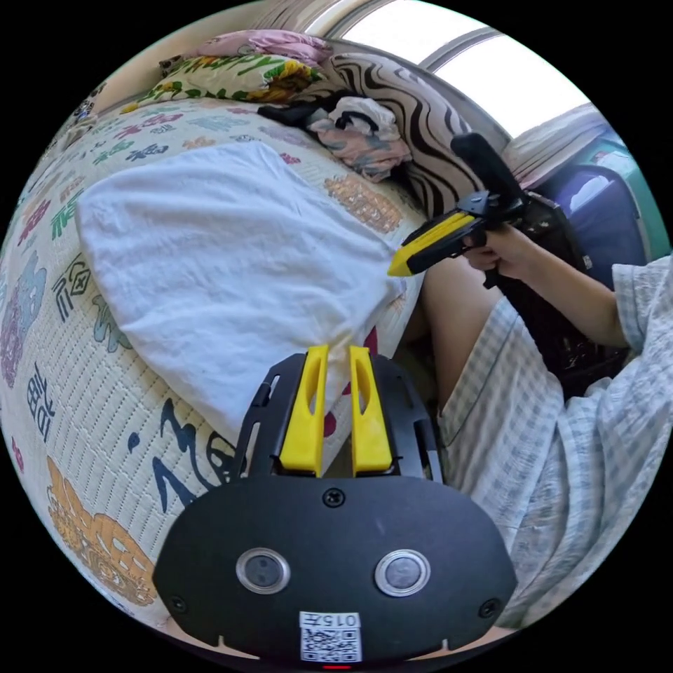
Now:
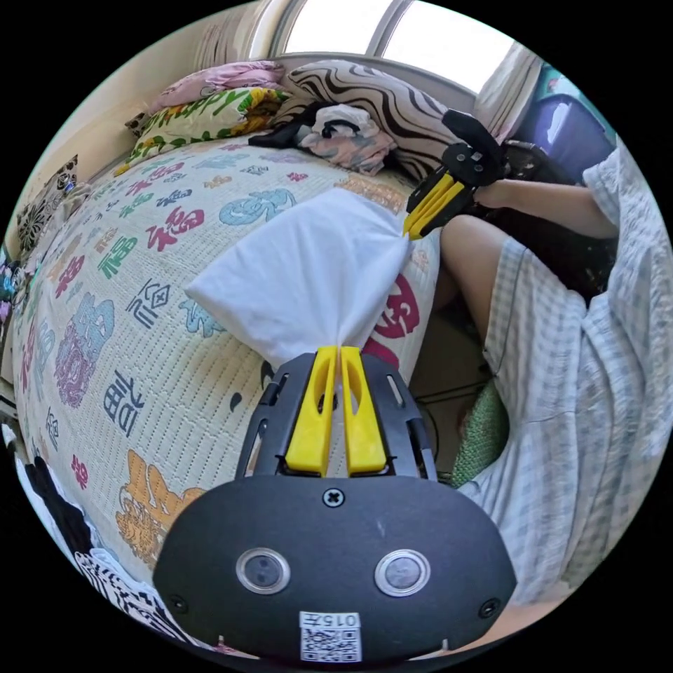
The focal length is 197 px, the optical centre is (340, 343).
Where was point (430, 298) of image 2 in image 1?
[394, 344]
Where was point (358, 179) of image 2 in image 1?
[356, 182]
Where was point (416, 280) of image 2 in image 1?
[385, 320]
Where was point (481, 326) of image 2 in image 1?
[444, 390]
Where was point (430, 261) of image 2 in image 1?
[408, 298]
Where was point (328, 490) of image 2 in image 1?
on the gripper
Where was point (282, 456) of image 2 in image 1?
on the gripper
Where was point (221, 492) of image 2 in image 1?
on the gripper
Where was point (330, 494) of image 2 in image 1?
on the gripper
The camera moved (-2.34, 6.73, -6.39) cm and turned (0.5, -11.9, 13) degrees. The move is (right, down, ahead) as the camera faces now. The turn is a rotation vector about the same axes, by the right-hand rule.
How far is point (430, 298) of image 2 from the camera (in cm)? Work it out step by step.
In image 1: (394, 344)
Lens distortion: too large to triangulate
Depth ≈ 36.9 cm
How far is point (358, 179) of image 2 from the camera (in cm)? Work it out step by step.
In image 1: (356, 182)
Lens distortion: too large to triangulate
Depth ≈ 47.4 cm
